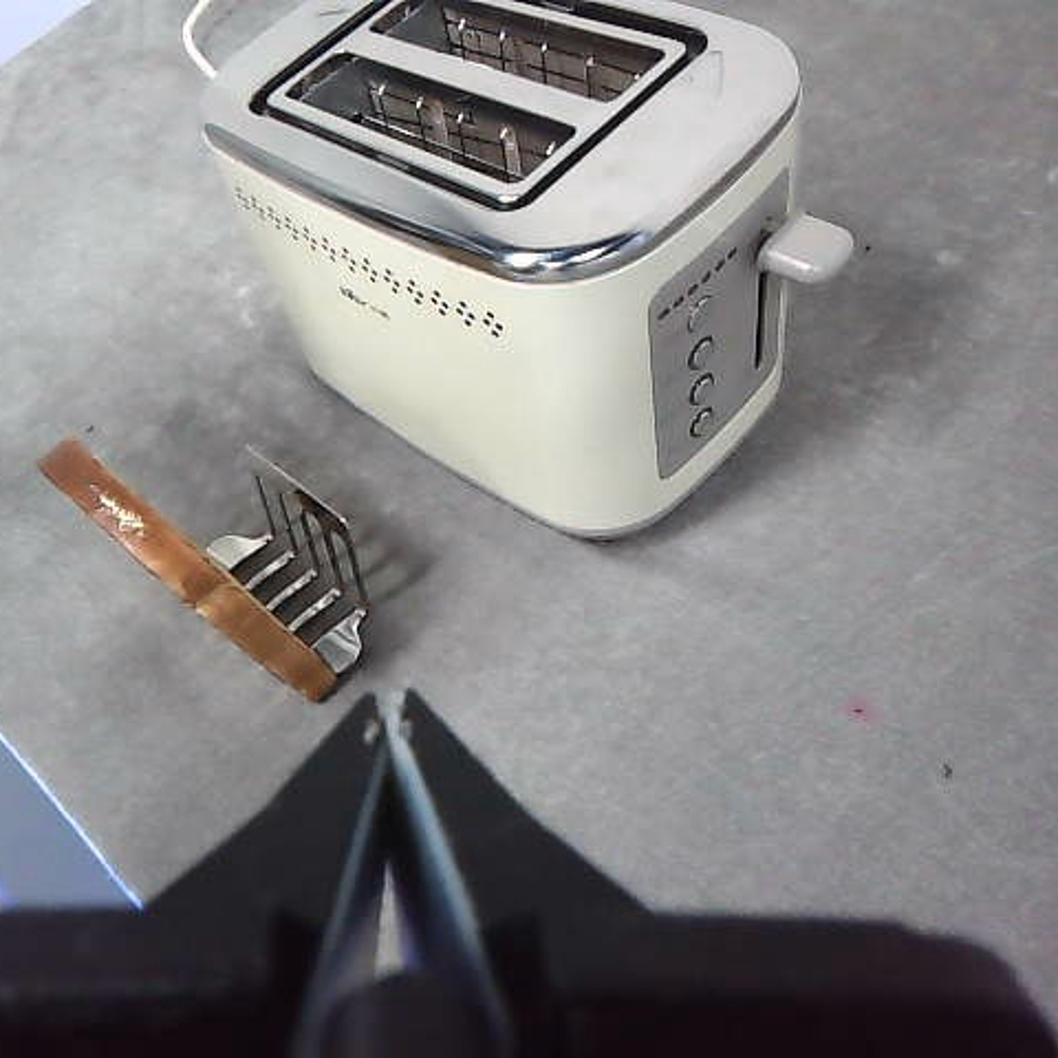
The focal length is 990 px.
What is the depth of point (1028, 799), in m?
0.37
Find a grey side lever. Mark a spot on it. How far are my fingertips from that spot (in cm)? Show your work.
Where the fingertips would meet: pixel (397, 764), depth ≈ 12.3 cm
Grey side lever: pixel (803, 247), depth ≈ 36.8 cm
Forward = object depth - fingertip depth = 36.8 - 12.3 = 24.5 cm
Right of the fingertips ≈ 15.1 cm
Down from the fingertips ≈ -13.2 cm
Total distance = √(forward² + right² + down²) = √(24.5² + 15.1² + (-13.2)²) = 31.7 cm
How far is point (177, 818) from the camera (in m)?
0.45
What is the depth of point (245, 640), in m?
0.41
